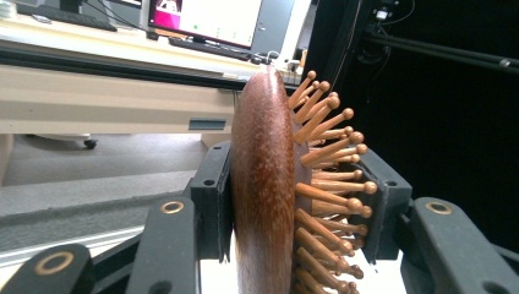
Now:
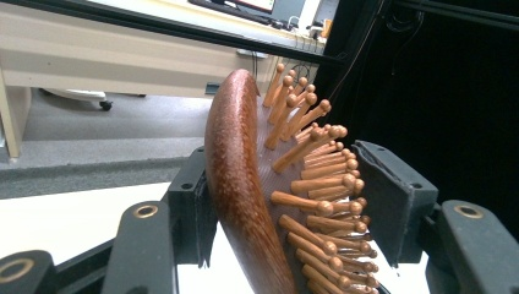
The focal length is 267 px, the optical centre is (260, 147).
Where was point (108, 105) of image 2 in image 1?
[92, 144]
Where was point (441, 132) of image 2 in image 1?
[417, 157]
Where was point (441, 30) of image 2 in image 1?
[407, 61]
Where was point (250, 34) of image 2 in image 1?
[231, 72]
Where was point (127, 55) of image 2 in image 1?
[110, 98]
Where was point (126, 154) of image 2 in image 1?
[110, 194]
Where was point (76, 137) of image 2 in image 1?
[59, 179]
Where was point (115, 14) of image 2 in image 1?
[95, 64]
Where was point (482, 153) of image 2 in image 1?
[456, 176]
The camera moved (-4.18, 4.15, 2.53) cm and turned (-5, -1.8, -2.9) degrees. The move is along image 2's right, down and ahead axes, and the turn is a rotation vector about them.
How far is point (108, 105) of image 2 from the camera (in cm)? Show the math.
Match in image 1: (92, 144)
Lens distortion: small
With the camera's turn undone = (92, 144) rotated by (5, 1.8, 2.9) degrees = (103, 113)
Shift in y = 113 - 105 = 8 px, too small to triangulate
Estimated depth ≈ 162.1 cm
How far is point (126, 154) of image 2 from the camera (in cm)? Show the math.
Match in image 1: (110, 194)
Lens distortion: small
With the camera's turn undone = (110, 194) rotated by (5, 1.8, 2.9) degrees = (121, 163)
Shift in y = 163 - 154 = 9 px, too small to triangulate
Estimated depth ≈ 133.0 cm
